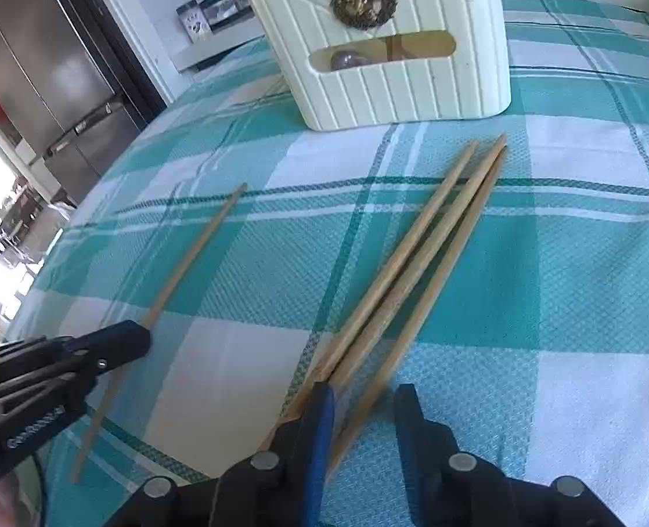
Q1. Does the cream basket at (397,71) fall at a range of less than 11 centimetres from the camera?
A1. No

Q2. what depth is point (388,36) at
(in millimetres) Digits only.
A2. 183

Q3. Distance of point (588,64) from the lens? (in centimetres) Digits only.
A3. 22.2

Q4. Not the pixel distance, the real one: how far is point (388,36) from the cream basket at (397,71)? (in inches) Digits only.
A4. 1.0

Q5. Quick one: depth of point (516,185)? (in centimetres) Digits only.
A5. 16.2

